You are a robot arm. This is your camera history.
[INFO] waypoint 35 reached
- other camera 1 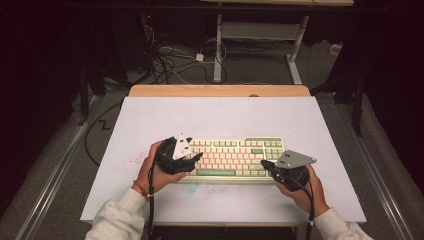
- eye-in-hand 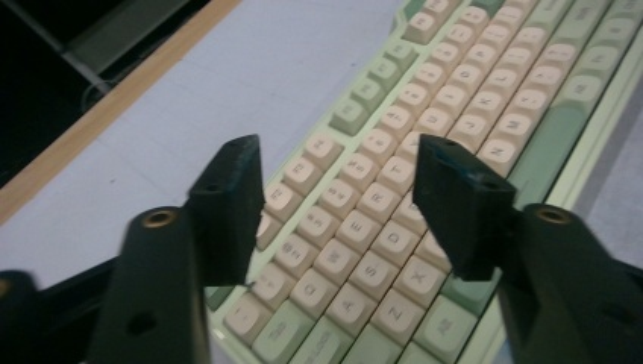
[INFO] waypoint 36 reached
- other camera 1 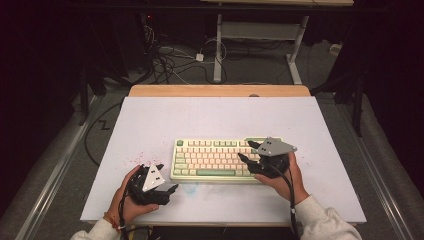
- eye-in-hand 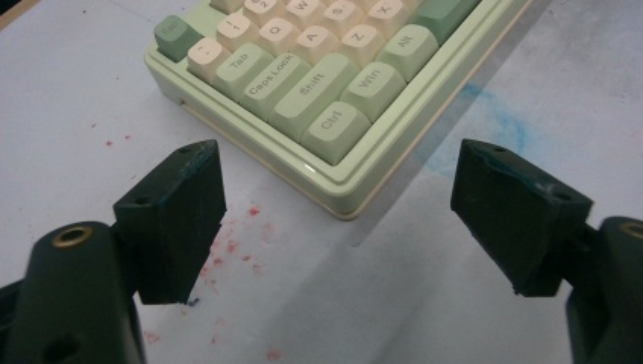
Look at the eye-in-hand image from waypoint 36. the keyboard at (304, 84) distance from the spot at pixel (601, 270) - 10.9 centimetres
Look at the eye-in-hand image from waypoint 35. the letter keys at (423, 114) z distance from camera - 18.7 centimetres
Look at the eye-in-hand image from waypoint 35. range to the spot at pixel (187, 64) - 35.4 centimetres
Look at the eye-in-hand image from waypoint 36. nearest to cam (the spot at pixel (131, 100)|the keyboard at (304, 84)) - The keyboard at (304, 84)
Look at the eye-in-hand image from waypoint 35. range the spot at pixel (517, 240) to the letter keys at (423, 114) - 12.2 centimetres
